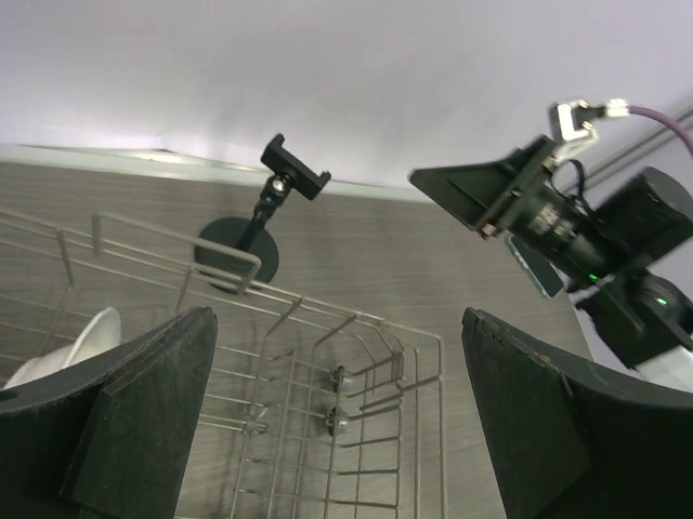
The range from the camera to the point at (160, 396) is 103 mm.
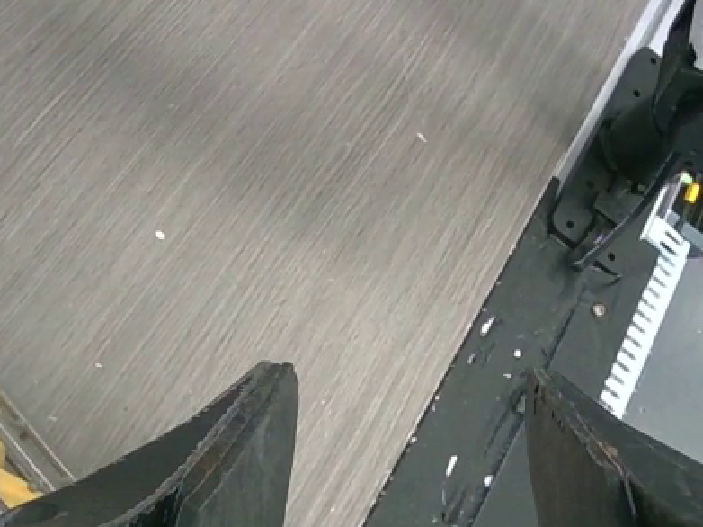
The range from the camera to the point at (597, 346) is 484 mm.
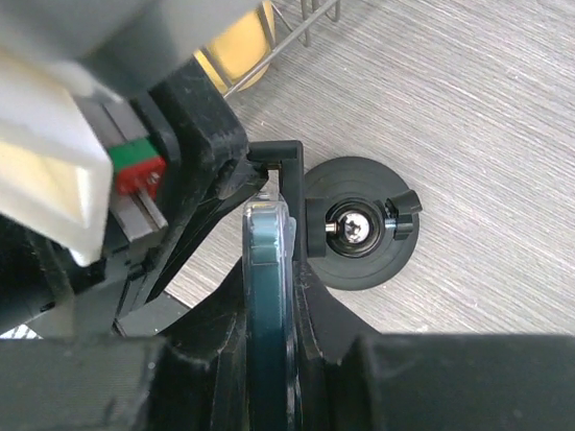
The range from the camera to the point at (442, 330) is 342 mm.
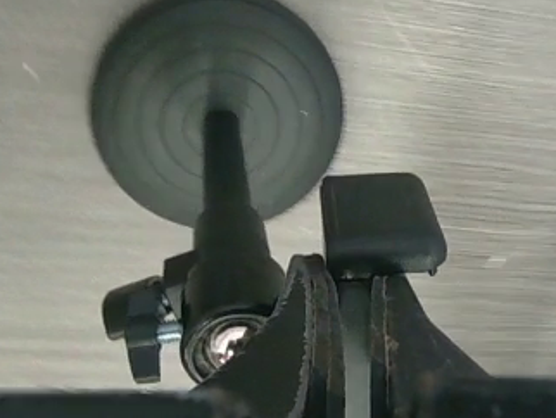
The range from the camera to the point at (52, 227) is 338 mm.
